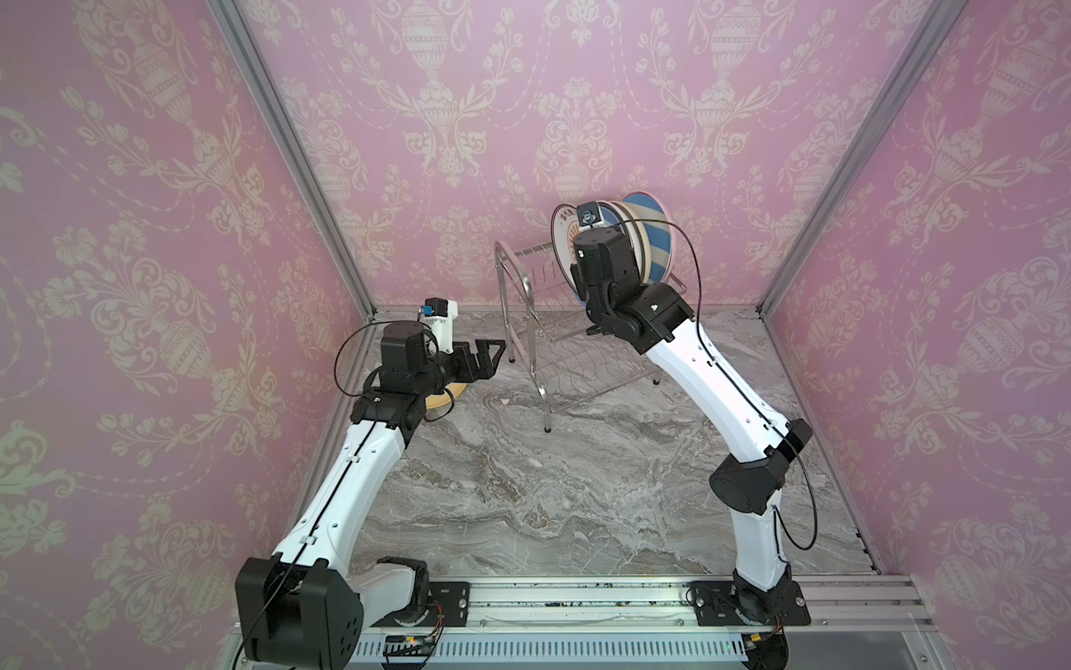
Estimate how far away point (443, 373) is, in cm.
66.7
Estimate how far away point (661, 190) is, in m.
0.981
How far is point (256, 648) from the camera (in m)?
0.407
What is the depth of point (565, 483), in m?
0.900
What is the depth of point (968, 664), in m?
0.675
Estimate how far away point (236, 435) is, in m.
0.755
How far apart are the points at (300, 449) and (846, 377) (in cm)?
125.8
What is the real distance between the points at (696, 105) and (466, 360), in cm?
68.7
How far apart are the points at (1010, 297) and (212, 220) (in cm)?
126.7
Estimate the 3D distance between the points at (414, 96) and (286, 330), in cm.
56.0
